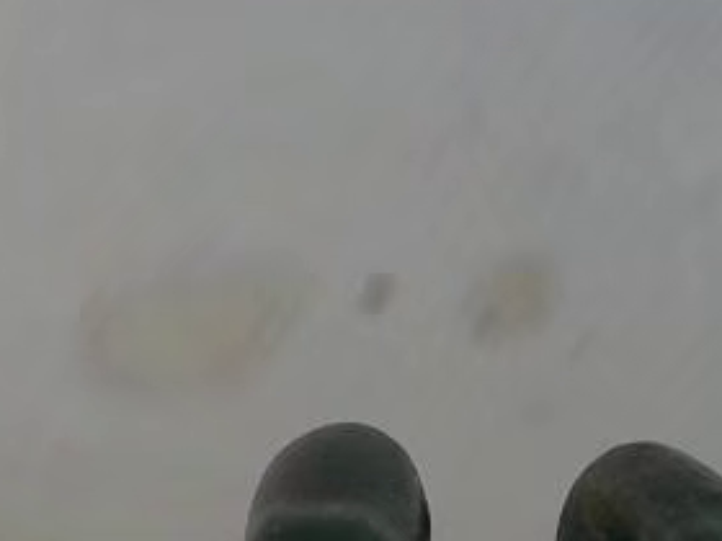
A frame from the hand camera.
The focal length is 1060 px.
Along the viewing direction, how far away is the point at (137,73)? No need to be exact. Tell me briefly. Approximately 32 cm.
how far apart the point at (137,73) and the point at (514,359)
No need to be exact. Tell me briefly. Approximately 14 cm.
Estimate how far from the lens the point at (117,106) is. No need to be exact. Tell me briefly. Somewhere near 32 cm.
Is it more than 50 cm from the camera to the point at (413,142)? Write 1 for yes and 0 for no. 0
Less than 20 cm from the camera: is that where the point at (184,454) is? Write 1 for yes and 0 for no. 0
